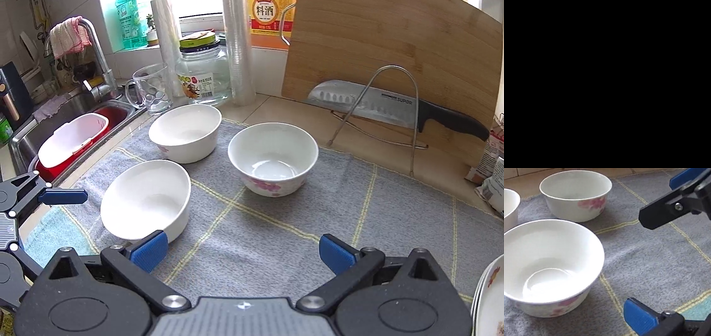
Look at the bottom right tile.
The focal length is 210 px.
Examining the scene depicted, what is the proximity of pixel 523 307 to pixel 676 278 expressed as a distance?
0.18 meters

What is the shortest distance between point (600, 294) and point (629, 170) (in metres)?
0.37

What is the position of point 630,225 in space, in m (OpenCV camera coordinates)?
(0.035, -0.041, 0.327)

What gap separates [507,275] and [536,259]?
42 millimetres

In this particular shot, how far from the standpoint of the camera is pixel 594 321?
8.00 inches

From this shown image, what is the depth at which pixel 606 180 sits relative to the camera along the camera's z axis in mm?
327

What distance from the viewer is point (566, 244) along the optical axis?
23.2cm

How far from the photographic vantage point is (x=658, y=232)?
1.047 feet

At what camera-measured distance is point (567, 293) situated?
214 mm

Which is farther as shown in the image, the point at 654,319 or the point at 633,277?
the point at 633,277

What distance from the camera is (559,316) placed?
0.20 m

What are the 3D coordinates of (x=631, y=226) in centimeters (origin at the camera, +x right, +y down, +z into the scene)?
(3.7, -3.8, 32.4)

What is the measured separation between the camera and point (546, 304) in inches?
6.15

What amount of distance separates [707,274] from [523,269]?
229 millimetres

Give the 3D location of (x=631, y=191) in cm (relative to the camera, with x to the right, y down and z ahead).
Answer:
(5.1, -11.8, 41.3)

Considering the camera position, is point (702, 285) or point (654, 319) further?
point (702, 285)

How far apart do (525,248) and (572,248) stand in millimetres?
51

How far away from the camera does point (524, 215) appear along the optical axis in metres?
0.32

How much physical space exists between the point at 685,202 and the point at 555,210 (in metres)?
0.20

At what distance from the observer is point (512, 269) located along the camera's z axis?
205mm

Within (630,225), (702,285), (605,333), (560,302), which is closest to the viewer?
(560,302)

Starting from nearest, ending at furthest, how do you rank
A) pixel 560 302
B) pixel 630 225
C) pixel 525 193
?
pixel 560 302 → pixel 630 225 → pixel 525 193

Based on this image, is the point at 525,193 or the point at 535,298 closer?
the point at 535,298
